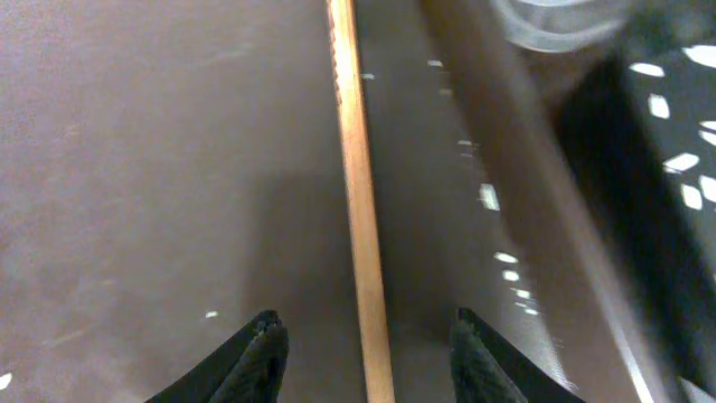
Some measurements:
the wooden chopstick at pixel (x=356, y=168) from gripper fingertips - 4.4 centimetres
